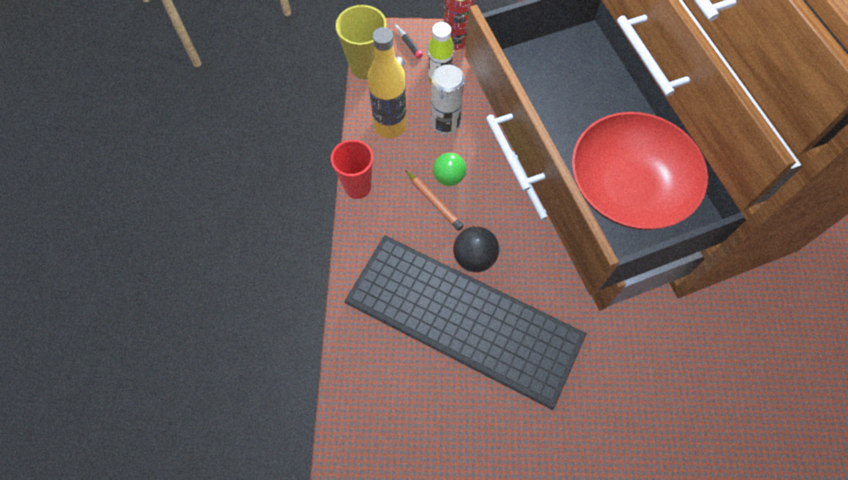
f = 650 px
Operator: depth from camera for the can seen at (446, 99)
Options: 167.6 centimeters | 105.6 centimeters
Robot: 105.6 centimeters
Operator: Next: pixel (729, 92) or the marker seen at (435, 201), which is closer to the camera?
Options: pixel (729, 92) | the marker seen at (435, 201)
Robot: pixel (729, 92)
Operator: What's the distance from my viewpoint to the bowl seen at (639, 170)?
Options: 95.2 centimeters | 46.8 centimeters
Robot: 95.2 centimeters
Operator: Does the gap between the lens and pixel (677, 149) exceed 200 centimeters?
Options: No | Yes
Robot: No
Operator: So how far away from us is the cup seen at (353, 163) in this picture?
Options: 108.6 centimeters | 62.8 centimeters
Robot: 108.6 centimeters
